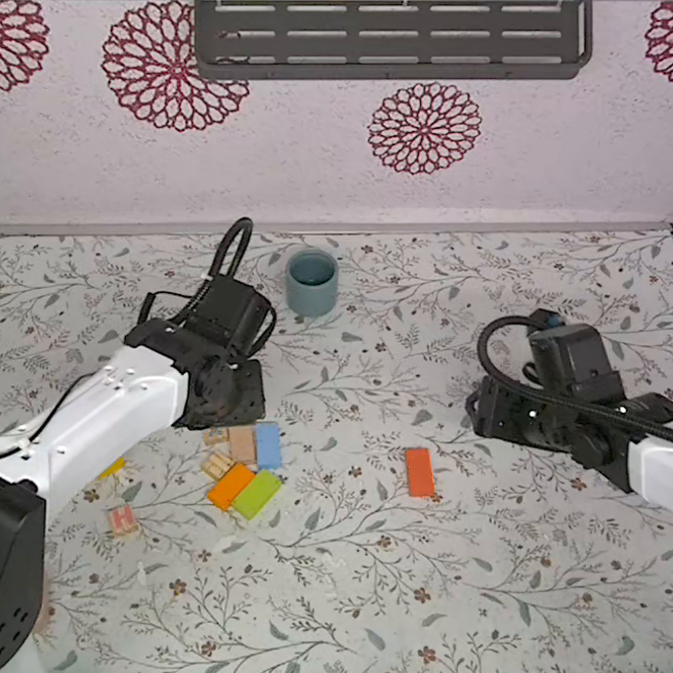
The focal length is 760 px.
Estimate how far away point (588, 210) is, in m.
1.275
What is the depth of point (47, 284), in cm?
117.5
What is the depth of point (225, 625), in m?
0.851
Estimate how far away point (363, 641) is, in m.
0.840
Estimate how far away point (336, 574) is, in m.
0.885
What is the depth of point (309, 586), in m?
0.875
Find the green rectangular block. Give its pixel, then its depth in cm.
(252, 500), 93.6 cm
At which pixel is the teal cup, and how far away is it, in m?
(311, 289), 1.104 m
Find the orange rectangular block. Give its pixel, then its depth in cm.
(236, 479), 95.6 cm
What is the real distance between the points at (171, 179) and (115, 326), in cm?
25.9
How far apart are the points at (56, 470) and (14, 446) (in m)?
0.033
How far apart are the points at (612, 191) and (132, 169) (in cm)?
77.2
